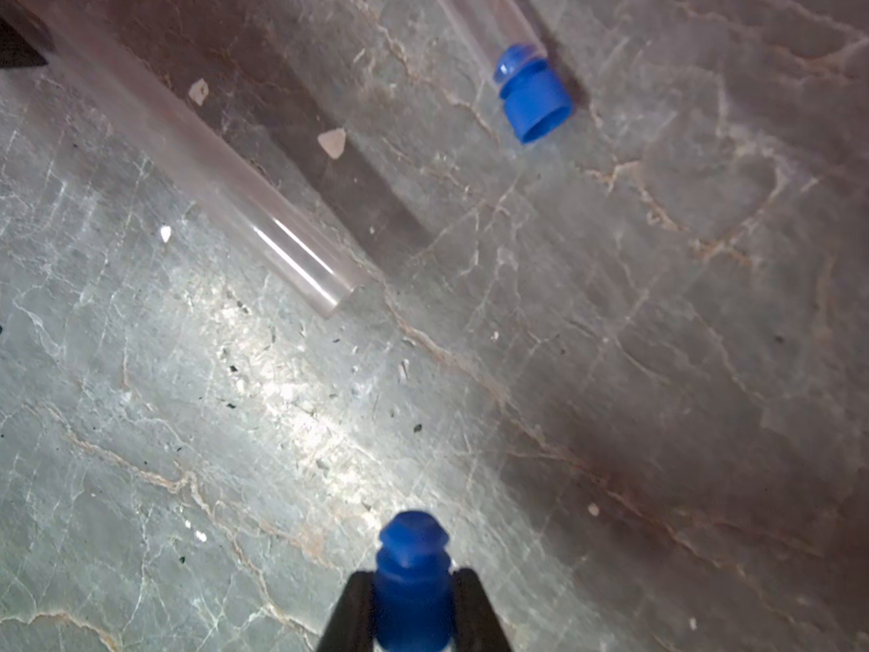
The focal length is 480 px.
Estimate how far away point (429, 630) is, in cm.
8.7
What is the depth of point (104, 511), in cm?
17.1
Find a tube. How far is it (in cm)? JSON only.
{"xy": [487, 17], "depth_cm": 13.4}
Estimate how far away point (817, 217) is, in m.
0.122
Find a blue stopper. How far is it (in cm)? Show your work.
Location: (411, 558)
Edge pixels: (374, 584), (451, 584)
Span in pixels = 451 - 374 = 77 px
Actual span ≈ 1.4 cm
Distance from the camera = focal length · actual span / span in pixels = 480 · 1.4 / 77 = 8.7 cm
